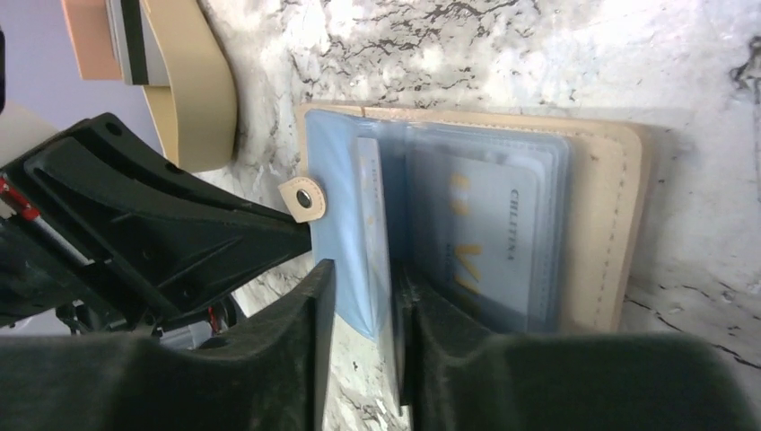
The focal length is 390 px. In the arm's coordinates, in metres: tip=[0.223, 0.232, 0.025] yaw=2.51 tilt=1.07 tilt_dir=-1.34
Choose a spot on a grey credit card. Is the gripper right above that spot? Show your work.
Grey credit card: pixel (474, 197)
Going straight down, the gripper lands at: (366, 265)
Gap right in the image ≈ 0.045 m
Gap up in the image ≈ 0.034 m
Image right, in the arm's axes = (cos(yaw), sin(yaw)) = (cos(2.51), sin(2.51)) = (-0.807, 0.590)
Image up, in the arm's axes = (-sin(yaw), cos(yaw)) = (-0.590, -0.807)
Move = gap right · image right + gap up · image up = 0.045 · (-0.807, 0.590) + 0.034 · (-0.590, -0.807) = (-0.056, -0.001) m
Goal = tip + move = (0.223, 0.232) + (-0.056, -0.001) = (0.167, 0.231) m
Distance to move = √((-0.056)² + (-0.001)²) = 0.056 m
Lined up (within 0.02 m)? 0.056 ≥ 0.02, so no
